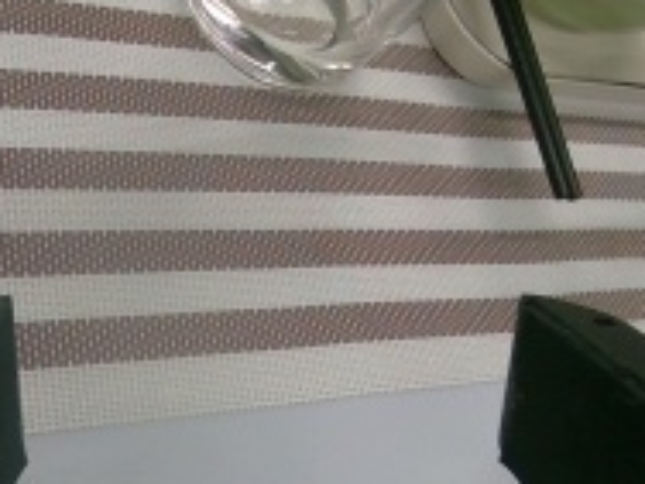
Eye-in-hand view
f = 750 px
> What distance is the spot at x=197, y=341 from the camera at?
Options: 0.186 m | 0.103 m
0.186 m
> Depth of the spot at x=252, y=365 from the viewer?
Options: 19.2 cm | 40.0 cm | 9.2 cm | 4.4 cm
19.2 cm
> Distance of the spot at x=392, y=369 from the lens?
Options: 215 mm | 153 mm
215 mm
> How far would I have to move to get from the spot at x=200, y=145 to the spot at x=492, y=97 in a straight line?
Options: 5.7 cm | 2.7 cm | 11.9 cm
11.9 cm
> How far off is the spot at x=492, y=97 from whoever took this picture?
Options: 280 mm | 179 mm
280 mm
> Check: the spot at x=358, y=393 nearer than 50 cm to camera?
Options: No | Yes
Yes
